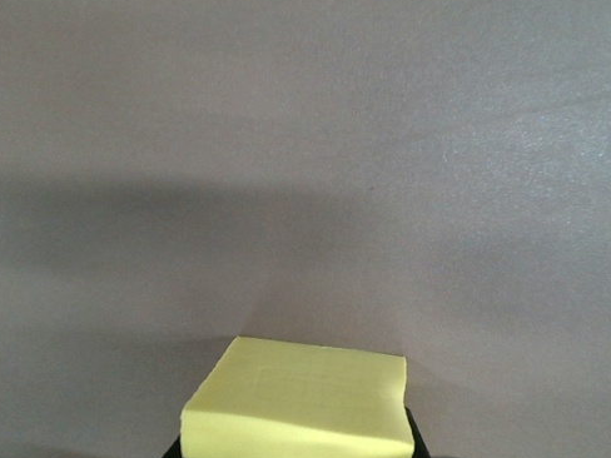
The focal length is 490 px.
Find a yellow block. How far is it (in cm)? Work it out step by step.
Pixel: (297, 438)
Endpoints: (182, 444), (412, 444)
Size in pixels = 412 − 182 = 230 px
Actual size ≈ 5.8 cm
Depth = focal length × actual size / size in pixels = 490 × 5.8 / 230 = 12.4 cm
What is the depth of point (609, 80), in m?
0.158
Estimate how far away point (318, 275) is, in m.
0.173
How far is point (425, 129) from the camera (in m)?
0.164
